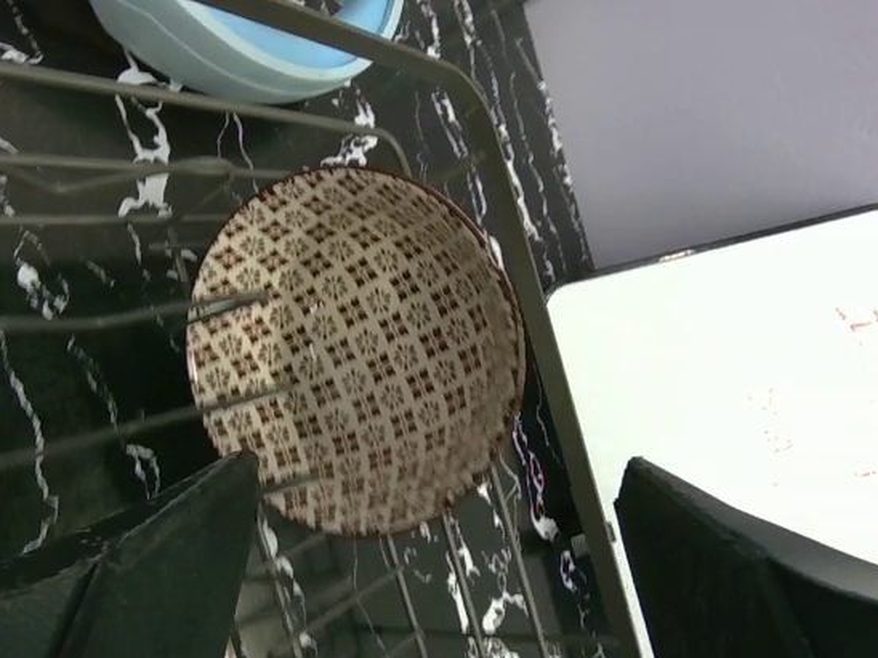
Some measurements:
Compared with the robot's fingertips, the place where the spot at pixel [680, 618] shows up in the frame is lower.
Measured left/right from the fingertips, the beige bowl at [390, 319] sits 1.6 centimeters to the left.
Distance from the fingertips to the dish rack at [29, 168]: 18.3 centimeters.
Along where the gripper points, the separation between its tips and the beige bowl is 8.4 centimeters.
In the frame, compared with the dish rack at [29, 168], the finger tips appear lower.
